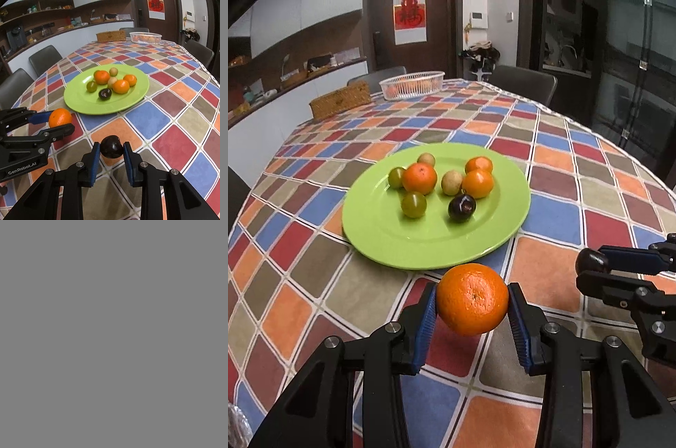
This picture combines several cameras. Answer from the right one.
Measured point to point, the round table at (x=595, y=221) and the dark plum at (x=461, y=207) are 17 centimetres apart.
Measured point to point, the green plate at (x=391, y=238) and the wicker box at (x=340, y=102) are 79 centimetres apart.
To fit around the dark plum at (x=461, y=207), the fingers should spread 3 centimetres.
